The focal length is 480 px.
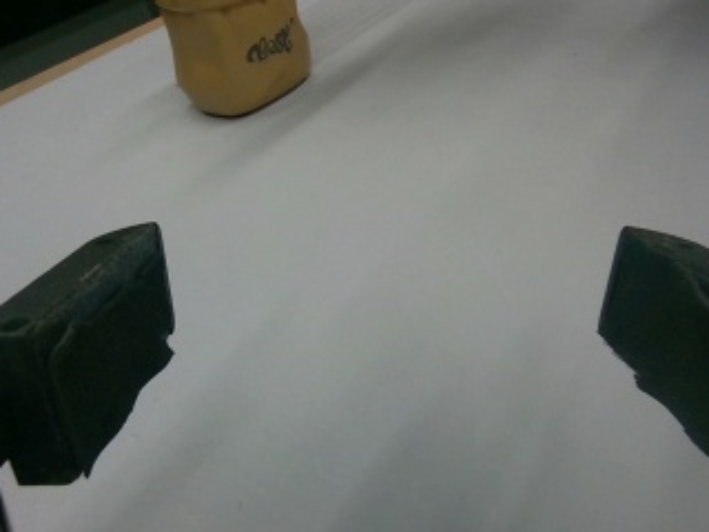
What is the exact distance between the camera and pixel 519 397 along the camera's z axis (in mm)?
142

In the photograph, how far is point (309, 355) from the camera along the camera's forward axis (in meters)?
0.16

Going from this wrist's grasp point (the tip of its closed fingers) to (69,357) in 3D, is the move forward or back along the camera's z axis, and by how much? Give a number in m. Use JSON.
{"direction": "back", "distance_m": 0.039}

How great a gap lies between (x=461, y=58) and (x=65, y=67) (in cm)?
34.7

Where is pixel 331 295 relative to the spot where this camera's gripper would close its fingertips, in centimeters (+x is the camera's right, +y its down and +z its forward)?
(-1.3, 1.6, 7.3)

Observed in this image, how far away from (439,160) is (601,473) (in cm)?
15.1

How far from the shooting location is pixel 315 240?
8.00 inches

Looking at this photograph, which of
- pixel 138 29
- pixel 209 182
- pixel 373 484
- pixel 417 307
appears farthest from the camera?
pixel 138 29

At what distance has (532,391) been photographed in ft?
0.47

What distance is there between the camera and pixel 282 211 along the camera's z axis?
0.22 meters

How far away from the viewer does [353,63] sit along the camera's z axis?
0.32 metres

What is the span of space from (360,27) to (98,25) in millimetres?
1592

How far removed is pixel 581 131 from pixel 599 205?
0.06m

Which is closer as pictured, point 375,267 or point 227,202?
point 375,267

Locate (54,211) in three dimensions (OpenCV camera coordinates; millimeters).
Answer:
(-156, -28, 247)

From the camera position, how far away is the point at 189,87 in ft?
0.92

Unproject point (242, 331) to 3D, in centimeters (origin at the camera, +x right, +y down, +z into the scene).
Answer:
(-4.1, 2.4, 17.4)

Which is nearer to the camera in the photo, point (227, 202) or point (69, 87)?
point (227, 202)

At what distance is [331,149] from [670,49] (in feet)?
0.68

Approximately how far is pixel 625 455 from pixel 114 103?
0.36 m

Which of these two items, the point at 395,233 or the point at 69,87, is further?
the point at 69,87

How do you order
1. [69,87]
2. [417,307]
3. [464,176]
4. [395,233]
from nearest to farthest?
[417,307] < [395,233] < [464,176] < [69,87]

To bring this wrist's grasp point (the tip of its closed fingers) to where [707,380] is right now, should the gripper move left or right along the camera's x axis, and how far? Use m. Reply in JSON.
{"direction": "right", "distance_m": 0.047}

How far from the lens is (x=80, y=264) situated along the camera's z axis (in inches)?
3.19

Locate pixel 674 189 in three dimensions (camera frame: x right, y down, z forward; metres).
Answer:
(0.130, -0.031, 0.194)

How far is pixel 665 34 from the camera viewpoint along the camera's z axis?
0.29 metres

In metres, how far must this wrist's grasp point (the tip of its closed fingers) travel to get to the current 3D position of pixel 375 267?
0.08
